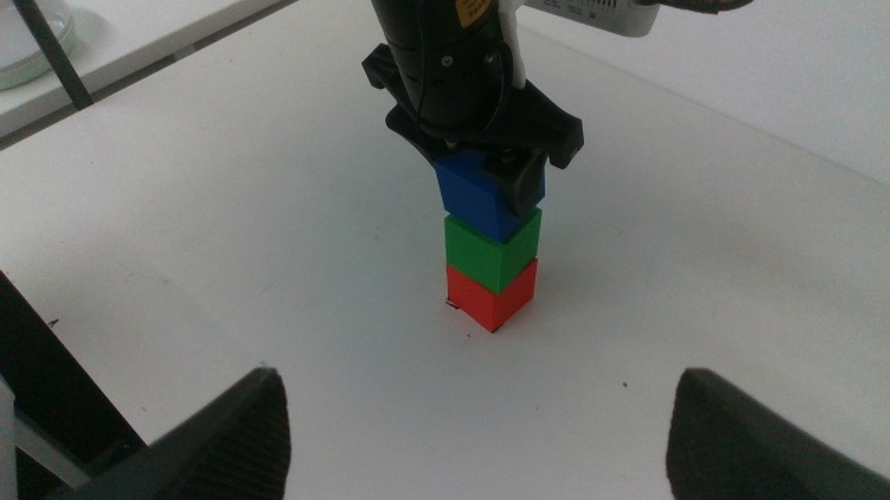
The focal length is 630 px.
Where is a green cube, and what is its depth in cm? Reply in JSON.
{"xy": [492, 261], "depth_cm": 42.7}
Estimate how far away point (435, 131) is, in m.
0.329
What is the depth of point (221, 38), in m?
0.824
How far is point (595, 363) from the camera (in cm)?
47.2
